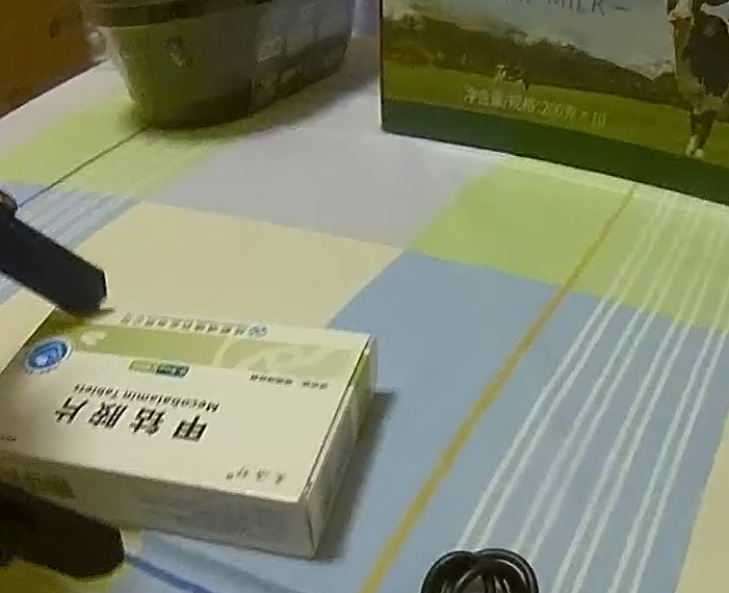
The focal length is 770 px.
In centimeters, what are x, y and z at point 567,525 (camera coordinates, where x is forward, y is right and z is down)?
(20.7, 5.7, 6.4)

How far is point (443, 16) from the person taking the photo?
1.255ft

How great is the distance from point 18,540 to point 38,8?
122.8 cm

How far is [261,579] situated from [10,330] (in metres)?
0.175

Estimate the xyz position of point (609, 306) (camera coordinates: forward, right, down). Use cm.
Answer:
(29.2, 9.4, 0.2)

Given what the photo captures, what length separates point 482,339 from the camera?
27.8 cm

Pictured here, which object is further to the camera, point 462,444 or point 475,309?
point 475,309

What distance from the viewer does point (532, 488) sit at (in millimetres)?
219

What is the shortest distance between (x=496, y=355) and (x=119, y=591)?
0.148 metres

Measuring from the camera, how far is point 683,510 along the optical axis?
0.681ft

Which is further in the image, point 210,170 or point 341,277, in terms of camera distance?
point 210,170

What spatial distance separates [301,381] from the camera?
226mm

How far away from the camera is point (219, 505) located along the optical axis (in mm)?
198

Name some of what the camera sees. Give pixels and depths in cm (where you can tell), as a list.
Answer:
- tablecloth (579,386): 25.5 cm
- coiled black cable (482,591)

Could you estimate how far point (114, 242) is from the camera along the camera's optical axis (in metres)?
0.356

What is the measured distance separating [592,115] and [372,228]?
12.7cm

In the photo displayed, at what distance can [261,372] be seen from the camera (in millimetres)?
230
